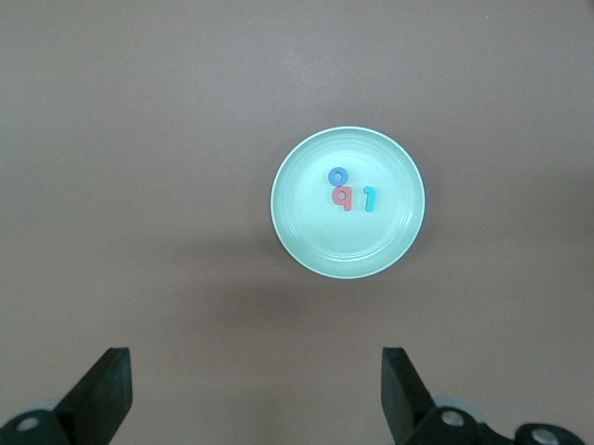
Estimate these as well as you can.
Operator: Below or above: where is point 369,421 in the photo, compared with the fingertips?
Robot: In the photo, point 369,421 is below the fingertips.
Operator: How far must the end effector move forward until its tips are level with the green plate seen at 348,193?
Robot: 400mm along the approach axis.
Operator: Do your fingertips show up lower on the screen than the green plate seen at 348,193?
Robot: Yes.
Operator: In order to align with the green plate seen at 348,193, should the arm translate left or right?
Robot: My answer: right.
